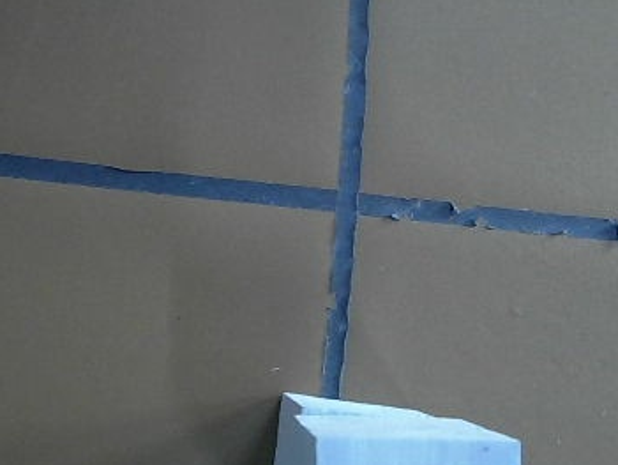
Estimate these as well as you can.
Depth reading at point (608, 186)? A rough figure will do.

38 cm

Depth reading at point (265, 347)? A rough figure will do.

36 cm

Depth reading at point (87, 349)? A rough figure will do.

35 cm

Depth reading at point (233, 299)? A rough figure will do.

36 cm

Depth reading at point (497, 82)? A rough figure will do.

38 cm

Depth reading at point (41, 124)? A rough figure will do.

35 cm

